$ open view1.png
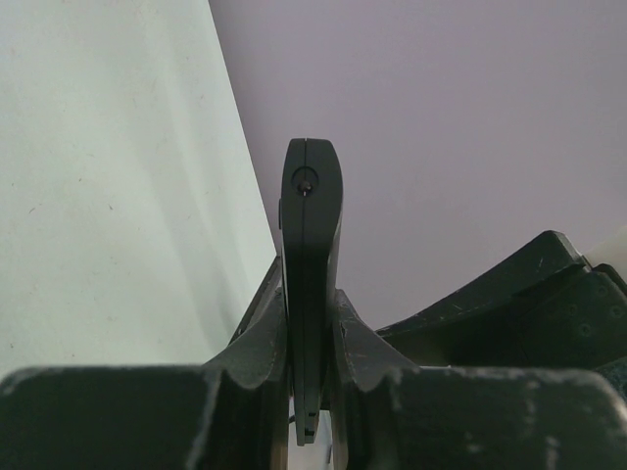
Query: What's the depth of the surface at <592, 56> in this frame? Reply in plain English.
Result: The depth is 0.601 meters.
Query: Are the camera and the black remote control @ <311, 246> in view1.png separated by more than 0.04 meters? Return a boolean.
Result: True
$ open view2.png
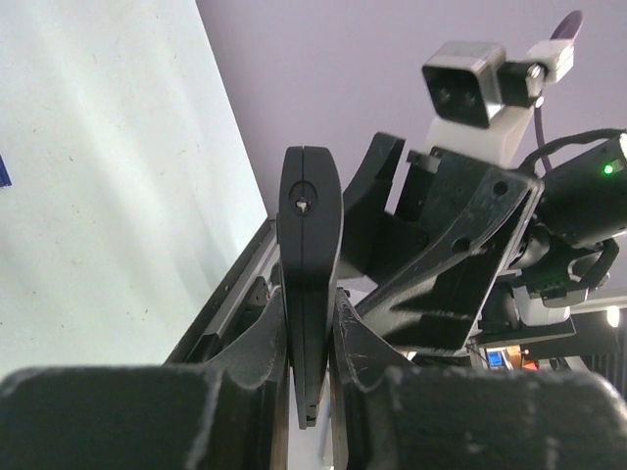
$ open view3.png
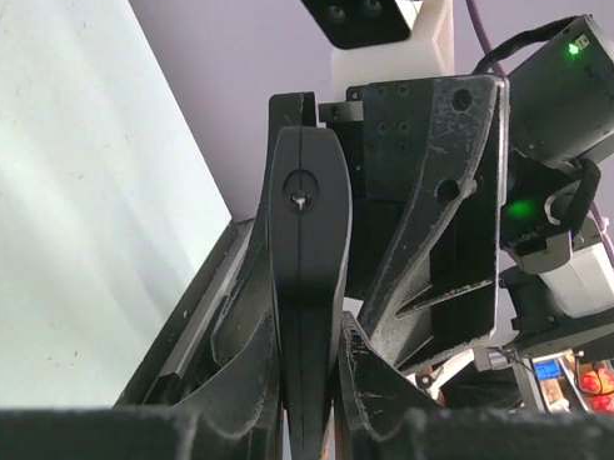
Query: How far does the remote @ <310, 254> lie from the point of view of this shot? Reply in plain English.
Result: The remote @ <310, 254> sits about 0.091 meters away.
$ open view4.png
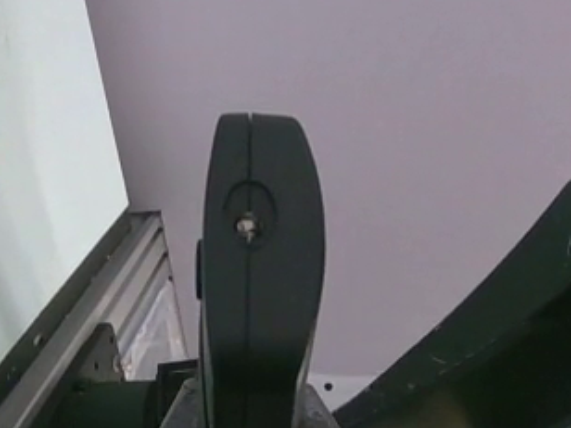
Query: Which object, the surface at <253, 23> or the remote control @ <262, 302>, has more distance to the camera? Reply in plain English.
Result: The surface at <253, 23> is the farther one.
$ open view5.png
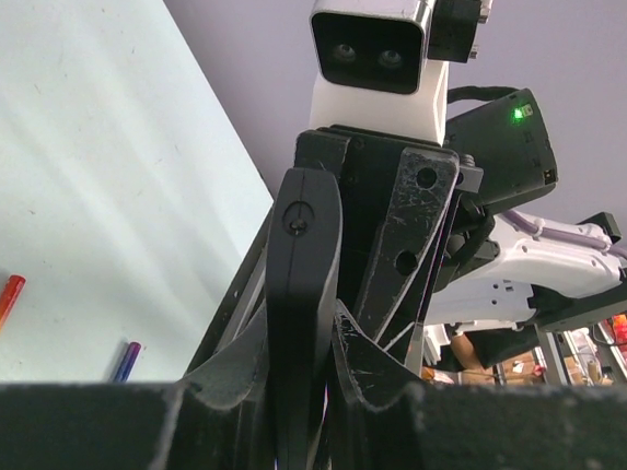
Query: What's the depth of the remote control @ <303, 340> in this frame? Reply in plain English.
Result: Somewhere near 0.084 meters.
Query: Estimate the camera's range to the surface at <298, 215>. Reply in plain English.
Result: 0.084 meters from the camera.
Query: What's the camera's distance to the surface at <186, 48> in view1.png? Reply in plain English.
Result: Depth: 0.485 meters.
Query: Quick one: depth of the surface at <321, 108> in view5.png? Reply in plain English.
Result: It's roughly 0.197 meters from the lens.
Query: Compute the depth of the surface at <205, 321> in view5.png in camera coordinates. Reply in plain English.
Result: Roughly 0.490 meters from the viewpoint.
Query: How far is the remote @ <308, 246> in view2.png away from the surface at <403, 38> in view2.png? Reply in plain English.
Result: Approximately 0.654 meters.
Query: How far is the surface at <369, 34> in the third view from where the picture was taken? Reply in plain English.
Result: It's roughly 0.217 meters from the lens.
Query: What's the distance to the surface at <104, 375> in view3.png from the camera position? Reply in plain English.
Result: About 0.399 meters.
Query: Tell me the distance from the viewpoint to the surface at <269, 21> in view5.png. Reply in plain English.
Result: About 0.645 meters.
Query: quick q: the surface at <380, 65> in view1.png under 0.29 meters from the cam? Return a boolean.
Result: False
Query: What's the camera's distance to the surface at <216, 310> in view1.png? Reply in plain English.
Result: Looks like 0.457 meters.
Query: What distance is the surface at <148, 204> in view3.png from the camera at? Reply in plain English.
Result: 0.536 meters from the camera.
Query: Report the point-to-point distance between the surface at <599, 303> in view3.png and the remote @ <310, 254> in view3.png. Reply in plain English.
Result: 0.463 meters
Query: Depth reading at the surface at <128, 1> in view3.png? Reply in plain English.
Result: The camera is 0.687 meters from the surface at <128, 1> in view3.png.
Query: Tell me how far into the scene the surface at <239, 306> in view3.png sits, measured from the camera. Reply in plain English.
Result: It's roughly 0.202 meters from the lens.
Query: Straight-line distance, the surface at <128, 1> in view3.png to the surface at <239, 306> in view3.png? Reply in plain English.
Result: Around 0.636 meters, point to point.
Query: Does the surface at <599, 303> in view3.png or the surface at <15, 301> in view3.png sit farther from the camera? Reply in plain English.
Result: Probably the surface at <599, 303> in view3.png.
